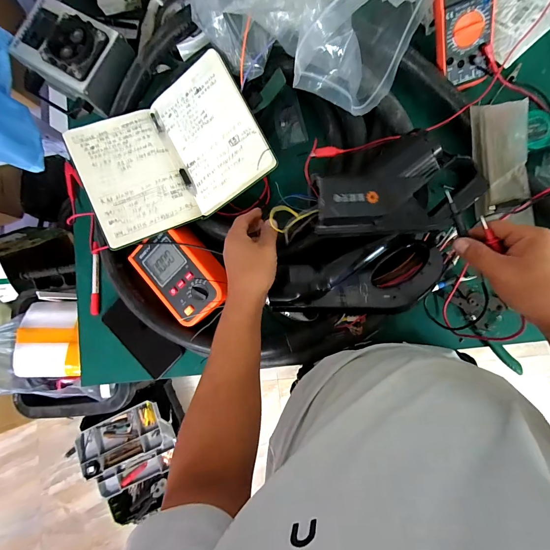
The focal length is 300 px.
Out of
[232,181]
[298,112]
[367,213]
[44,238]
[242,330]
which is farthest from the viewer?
[44,238]

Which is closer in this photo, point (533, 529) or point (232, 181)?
point (533, 529)

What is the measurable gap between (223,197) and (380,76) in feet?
1.01

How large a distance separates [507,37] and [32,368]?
1.40 m

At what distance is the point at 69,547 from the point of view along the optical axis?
138.7 cm

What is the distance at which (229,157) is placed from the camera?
455 millimetres

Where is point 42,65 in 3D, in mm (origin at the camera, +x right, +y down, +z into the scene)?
(-391, -351, 507)

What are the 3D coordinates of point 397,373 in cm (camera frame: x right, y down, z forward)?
(13.2, 10.6, 32.4)

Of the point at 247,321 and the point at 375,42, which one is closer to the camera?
the point at 247,321

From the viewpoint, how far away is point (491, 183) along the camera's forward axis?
47.0 cm

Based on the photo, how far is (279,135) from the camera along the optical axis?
553 millimetres

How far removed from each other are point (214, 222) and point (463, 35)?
1.579 ft

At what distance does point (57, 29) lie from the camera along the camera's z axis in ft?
1.62

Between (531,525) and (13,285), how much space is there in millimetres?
1260

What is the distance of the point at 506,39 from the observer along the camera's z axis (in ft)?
1.66

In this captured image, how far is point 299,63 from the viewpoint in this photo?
1.051 feet

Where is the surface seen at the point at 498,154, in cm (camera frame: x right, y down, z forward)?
(34.2, -18.4, 46.3)

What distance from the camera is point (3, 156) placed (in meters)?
0.59

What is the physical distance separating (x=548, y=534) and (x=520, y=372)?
1.253ft

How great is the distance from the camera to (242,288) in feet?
1.14

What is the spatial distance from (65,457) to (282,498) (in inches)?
67.11

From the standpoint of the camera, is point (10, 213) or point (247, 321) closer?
point (247, 321)

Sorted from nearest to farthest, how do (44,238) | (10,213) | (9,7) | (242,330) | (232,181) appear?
(242,330), (232,181), (9,7), (44,238), (10,213)
